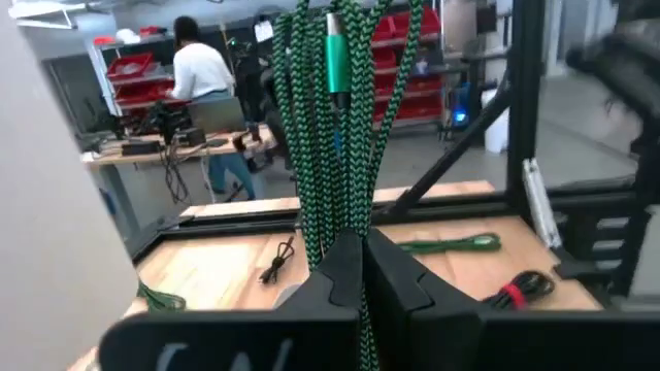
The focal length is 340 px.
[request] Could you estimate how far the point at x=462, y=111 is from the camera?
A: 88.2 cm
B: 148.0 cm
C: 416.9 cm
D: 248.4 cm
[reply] C: 416.9 cm
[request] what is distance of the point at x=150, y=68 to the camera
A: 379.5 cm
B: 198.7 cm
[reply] A: 379.5 cm
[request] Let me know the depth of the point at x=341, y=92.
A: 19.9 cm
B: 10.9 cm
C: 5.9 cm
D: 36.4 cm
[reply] B: 10.9 cm
